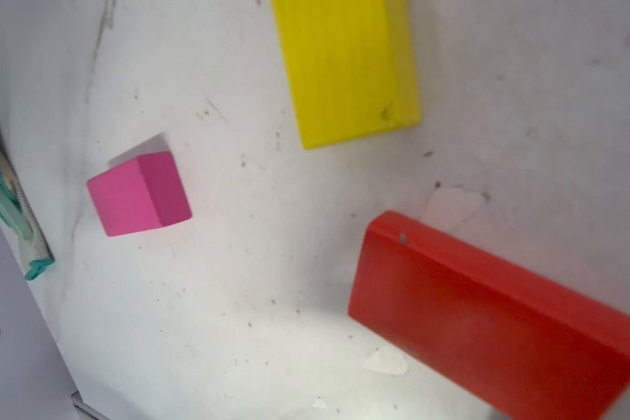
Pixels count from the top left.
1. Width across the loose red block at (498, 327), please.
Looks like 3.1cm.
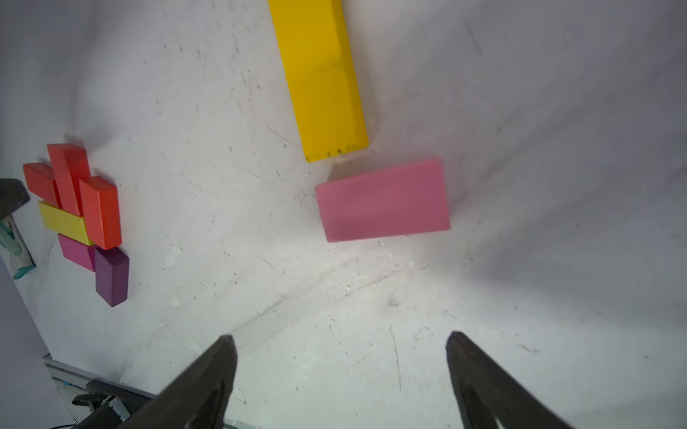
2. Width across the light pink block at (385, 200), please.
Looks like 2.9cm.
